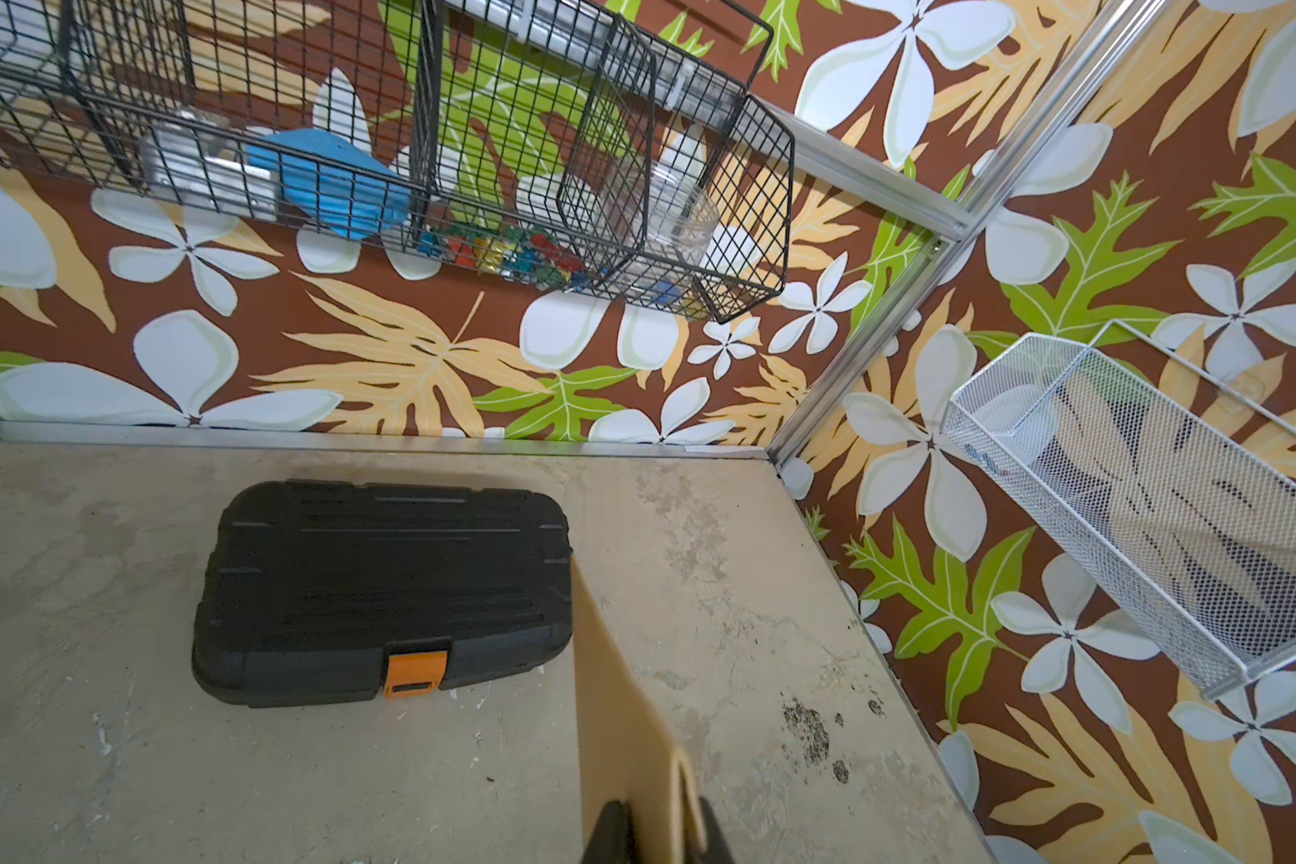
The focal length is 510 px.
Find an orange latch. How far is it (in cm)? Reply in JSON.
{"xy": [416, 672], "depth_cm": 34.6}
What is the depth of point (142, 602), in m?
0.34
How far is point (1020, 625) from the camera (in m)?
0.54
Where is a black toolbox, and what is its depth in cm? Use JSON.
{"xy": [405, 589], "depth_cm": 35.8}
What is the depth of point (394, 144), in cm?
35.8
